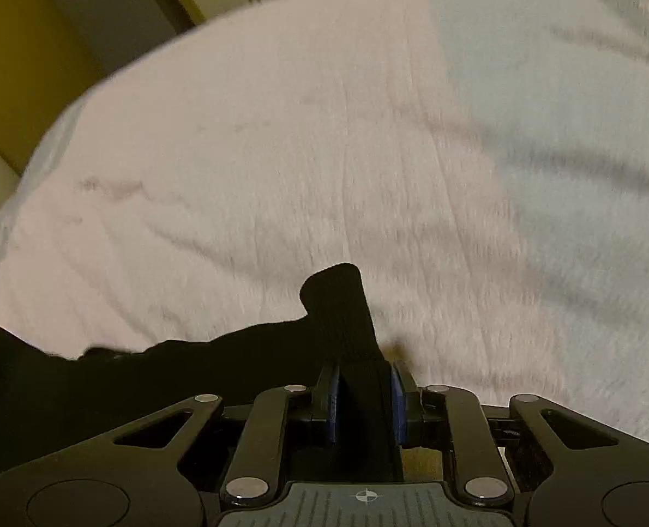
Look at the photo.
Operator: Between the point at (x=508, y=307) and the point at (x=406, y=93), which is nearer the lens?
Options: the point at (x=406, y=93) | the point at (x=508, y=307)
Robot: the point at (x=508, y=307)
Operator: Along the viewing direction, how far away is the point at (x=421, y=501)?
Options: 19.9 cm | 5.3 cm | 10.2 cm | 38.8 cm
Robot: 5.3 cm
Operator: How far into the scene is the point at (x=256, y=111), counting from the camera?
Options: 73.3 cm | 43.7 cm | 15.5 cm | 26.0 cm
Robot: 43.7 cm
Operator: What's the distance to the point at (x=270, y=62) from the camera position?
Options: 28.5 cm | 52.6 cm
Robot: 52.6 cm
